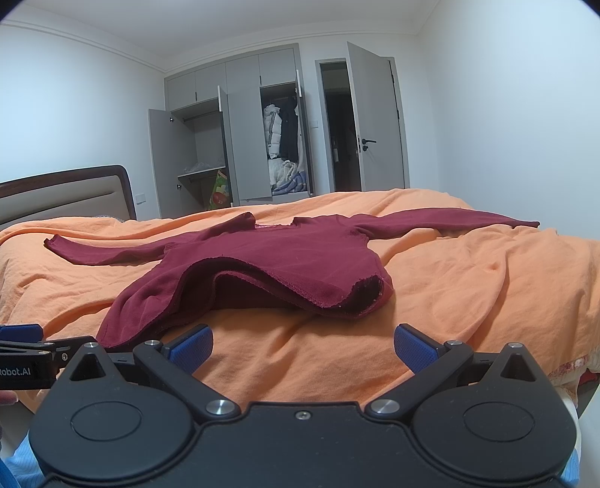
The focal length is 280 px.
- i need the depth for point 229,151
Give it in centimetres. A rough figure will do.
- 274 centimetres or so.
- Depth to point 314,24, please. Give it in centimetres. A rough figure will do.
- It's about 237 centimetres away.
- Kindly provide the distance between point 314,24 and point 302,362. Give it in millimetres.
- Approximately 3485 millimetres.
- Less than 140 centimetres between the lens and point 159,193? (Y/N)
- N
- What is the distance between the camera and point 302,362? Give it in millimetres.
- Depth: 200 millimetres.
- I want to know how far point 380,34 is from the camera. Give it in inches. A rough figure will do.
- 92 inches, roughly.
